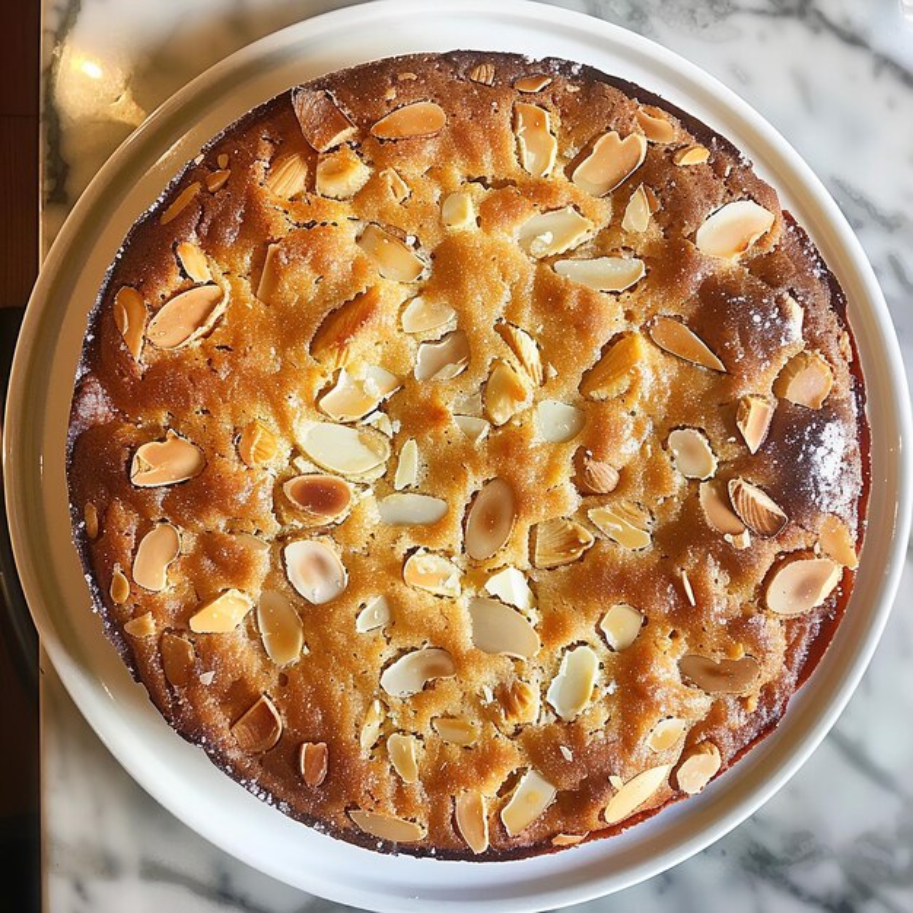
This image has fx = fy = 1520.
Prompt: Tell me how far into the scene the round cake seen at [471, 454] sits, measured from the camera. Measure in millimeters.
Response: 384 mm from the camera.

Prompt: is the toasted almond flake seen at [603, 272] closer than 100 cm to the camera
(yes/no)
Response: Yes.

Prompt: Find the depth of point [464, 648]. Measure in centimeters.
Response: That's 38.6 cm.

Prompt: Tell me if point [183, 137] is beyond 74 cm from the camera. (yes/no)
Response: No.

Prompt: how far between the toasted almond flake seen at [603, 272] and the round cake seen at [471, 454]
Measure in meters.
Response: Somewhere around 0.057 m.

